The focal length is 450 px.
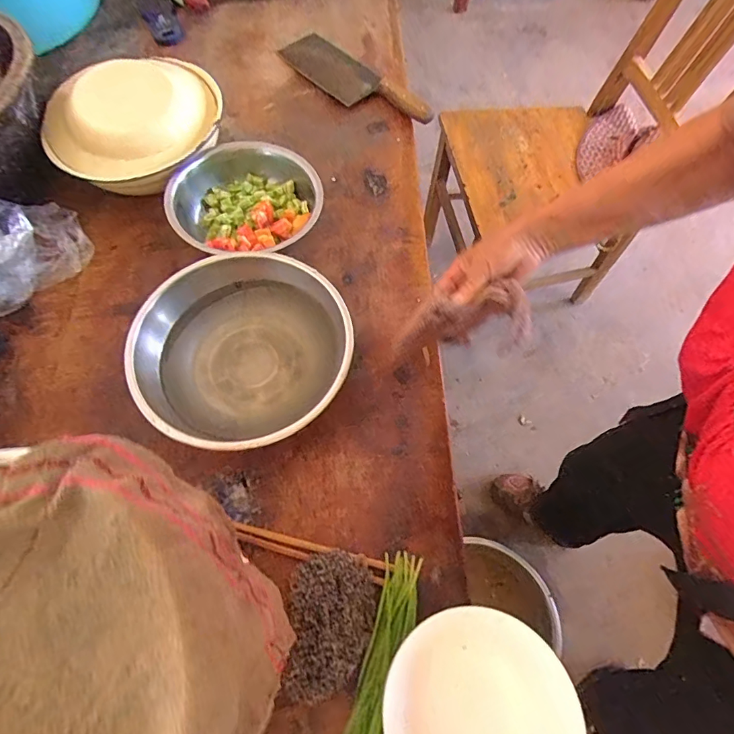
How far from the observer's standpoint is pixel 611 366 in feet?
3.960

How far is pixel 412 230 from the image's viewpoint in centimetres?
63.7

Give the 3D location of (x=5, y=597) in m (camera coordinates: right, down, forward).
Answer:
(-0.199, 0.127, 0.249)

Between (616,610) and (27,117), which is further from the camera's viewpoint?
(616,610)

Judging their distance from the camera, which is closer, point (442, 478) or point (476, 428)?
point (442, 478)

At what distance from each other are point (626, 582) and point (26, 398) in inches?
46.35

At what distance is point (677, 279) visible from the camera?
122.5 cm

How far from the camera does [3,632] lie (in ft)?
0.804

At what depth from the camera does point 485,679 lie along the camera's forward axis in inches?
16.28

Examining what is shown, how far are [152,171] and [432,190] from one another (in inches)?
30.04

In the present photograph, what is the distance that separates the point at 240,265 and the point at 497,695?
1.682ft

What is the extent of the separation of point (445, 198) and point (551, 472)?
0.756 meters

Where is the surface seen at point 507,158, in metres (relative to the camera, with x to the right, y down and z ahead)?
(0.306, -0.456, 0.986)

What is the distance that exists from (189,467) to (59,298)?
314 millimetres

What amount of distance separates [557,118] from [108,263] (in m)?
0.990

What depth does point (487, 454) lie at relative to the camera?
3.695 ft

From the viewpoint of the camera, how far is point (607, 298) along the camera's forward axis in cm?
125.5

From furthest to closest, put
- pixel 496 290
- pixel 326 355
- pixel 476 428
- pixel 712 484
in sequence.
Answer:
pixel 476 428 > pixel 326 355 > pixel 496 290 > pixel 712 484

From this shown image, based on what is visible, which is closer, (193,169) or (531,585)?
(193,169)

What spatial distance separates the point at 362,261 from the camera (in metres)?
0.613

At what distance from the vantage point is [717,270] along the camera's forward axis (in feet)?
3.927

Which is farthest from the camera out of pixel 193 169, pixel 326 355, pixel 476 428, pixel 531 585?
pixel 476 428

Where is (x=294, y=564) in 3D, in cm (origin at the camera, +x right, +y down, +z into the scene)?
(-7.3, 20.0, 45.6)
